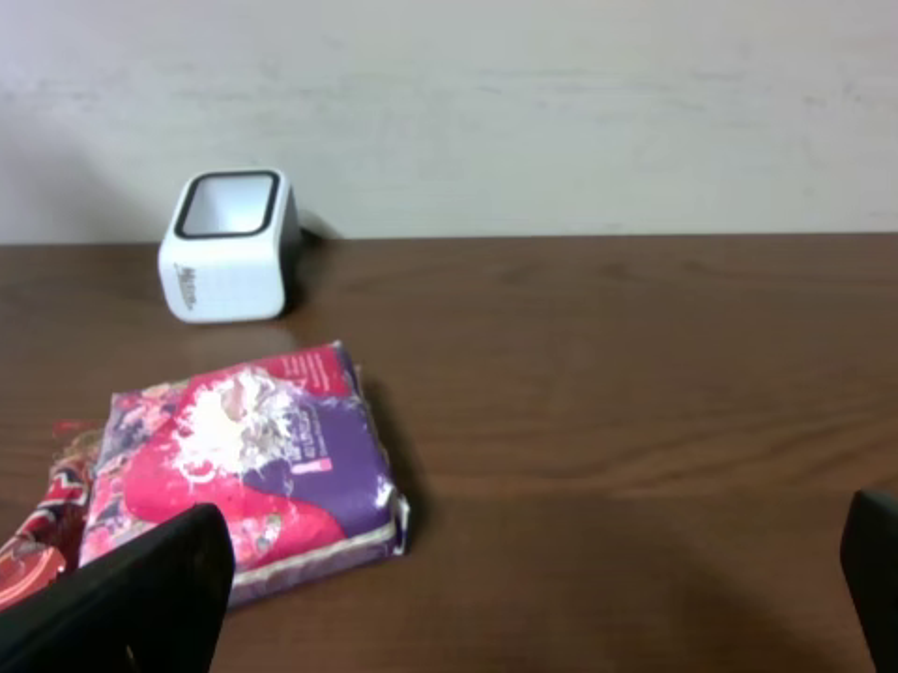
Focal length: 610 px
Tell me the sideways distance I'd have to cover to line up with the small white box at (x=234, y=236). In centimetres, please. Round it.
22 to the left
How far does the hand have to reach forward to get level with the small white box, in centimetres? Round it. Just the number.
37
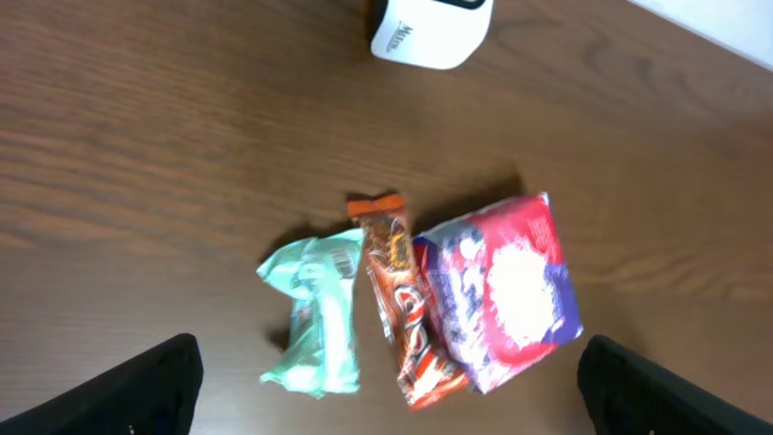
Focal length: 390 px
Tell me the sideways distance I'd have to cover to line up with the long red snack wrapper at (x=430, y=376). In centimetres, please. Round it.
3 to the right
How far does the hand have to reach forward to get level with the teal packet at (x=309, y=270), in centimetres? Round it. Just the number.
15
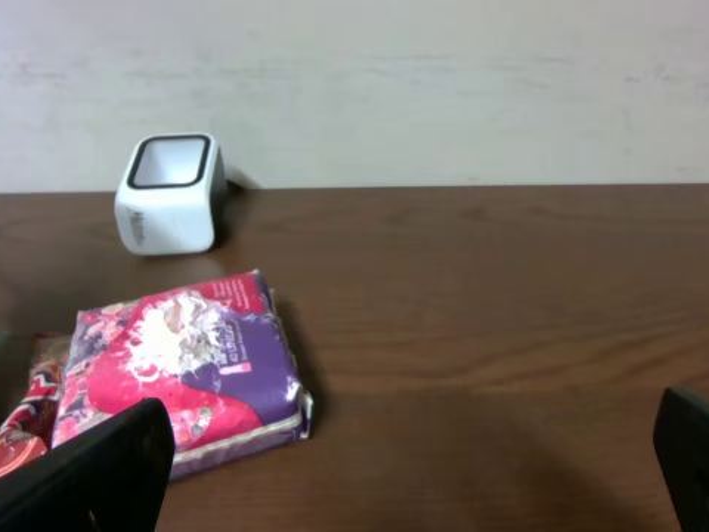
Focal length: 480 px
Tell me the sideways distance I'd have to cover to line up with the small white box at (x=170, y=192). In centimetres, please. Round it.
22 to the left
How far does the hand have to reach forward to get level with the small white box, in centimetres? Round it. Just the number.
36
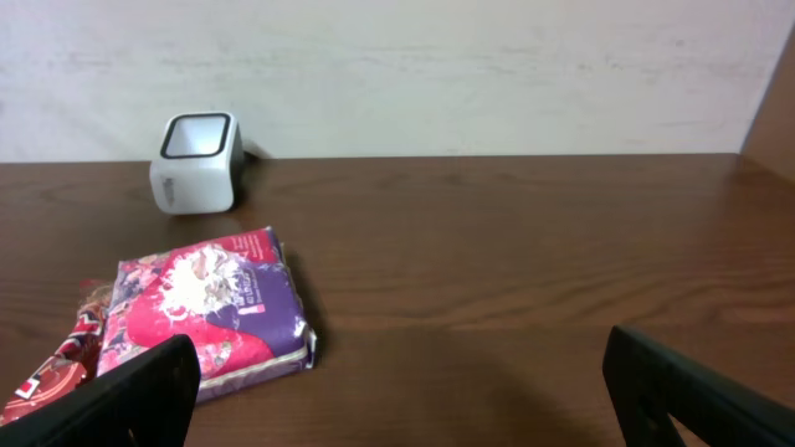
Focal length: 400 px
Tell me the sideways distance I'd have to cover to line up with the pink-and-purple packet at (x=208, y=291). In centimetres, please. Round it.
12 to the left
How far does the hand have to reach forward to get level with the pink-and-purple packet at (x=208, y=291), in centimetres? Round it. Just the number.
15
